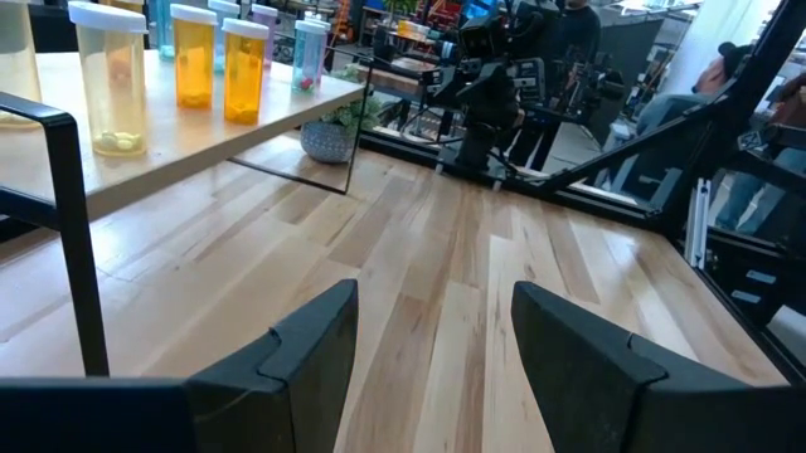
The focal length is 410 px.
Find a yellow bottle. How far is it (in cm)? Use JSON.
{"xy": [247, 33], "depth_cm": 25.3}
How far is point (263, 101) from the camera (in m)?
0.331
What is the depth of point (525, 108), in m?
0.545
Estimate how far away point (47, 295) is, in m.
0.292
